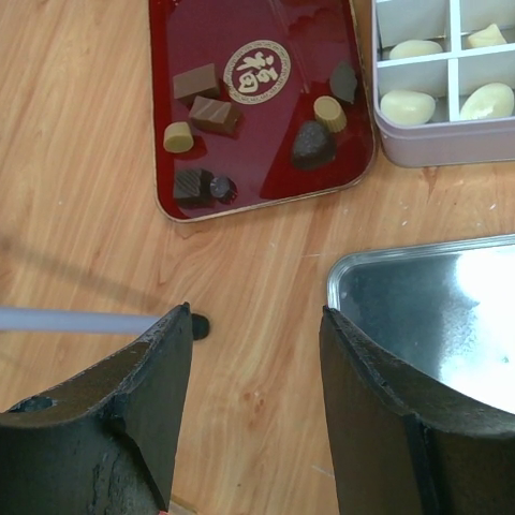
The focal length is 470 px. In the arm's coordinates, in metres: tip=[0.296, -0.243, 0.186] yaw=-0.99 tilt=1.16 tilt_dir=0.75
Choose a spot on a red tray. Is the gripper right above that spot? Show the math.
Red tray: pixel (205, 31)
Where the gripper would land: (351, 346)
Error right in the picture ~ -0.110 m
Error up in the picture ~ 0.264 m
Picture right, in the arm's axes = (cos(yaw), sin(yaw)) = (cos(-0.99), sin(-0.99)) = (0.549, -0.836)
Picture up, in the arm's axes = (-sin(yaw), cos(yaw)) = (0.836, 0.549)
Move = error right * picture right + error up * picture up = -0.110 * (0.549, -0.836) + 0.264 * (0.836, 0.549) = (0.160, 0.237) m
Target = tip + move = (0.296, -0.243) + (0.160, 0.237) = (0.456, -0.006) m
Distance to move = sqrt(0.160**2 + 0.237**2) = 0.286 m
Lined up (within 0.02 m)? 0.286 >= 0.02, so no
